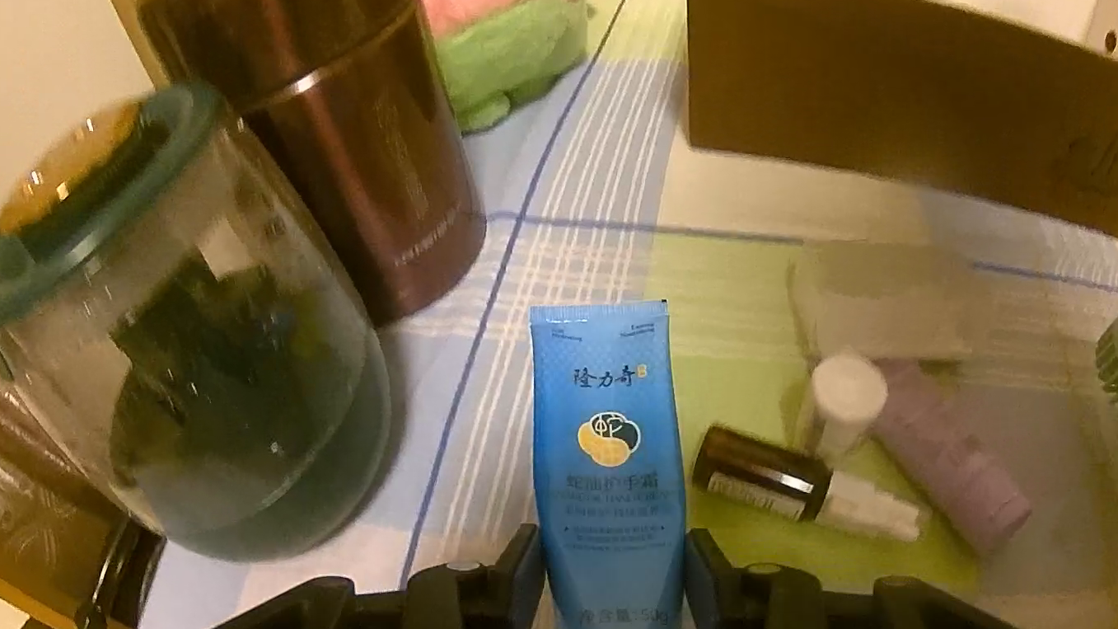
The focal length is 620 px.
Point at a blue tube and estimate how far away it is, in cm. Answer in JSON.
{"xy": [611, 495], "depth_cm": 14.7}
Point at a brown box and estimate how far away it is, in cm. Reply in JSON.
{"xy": [858, 34], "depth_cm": 24.3}
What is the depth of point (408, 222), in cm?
24.8
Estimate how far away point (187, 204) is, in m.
0.120
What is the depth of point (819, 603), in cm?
8.6
